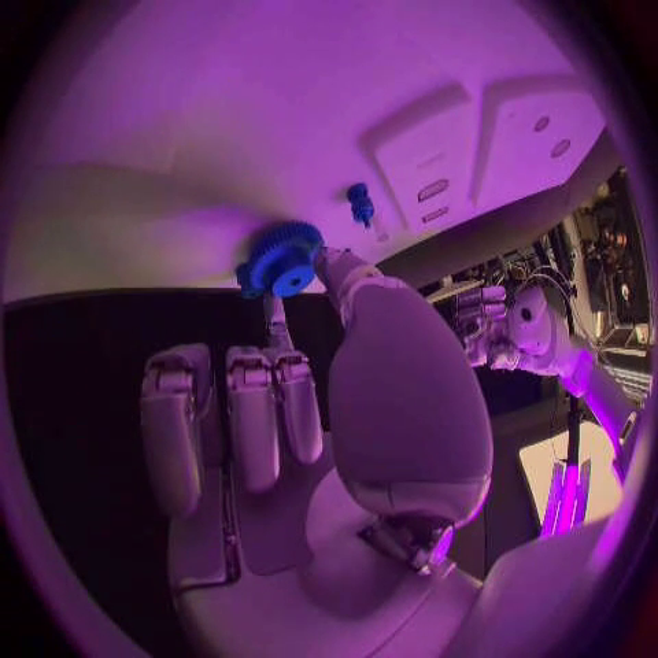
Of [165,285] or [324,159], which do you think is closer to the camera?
[324,159]

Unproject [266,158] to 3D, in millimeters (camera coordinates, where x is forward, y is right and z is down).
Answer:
(65, -25, -59)

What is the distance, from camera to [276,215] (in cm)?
10.4

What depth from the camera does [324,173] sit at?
0.08 metres

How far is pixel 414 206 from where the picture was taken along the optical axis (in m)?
0.11

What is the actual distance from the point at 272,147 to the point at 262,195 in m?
0.03

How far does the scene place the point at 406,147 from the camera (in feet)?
0.21

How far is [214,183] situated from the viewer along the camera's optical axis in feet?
0.21

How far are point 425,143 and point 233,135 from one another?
0.276 ft

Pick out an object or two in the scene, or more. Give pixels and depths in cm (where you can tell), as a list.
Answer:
- board [206, 125]
- gear [281, 259]: 12.1 cm
- small blue peg [361, 202]: 9.8 cm

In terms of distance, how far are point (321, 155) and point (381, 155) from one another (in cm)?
2.8

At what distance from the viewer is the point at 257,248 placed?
0.12 m

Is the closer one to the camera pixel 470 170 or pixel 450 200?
pixel 470 170

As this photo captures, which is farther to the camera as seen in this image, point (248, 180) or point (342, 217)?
point (342, 217)

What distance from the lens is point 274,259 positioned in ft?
0.40

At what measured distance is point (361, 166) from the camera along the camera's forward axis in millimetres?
83

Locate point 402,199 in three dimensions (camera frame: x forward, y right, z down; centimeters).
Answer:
(10.5, 5.2, -6.9)
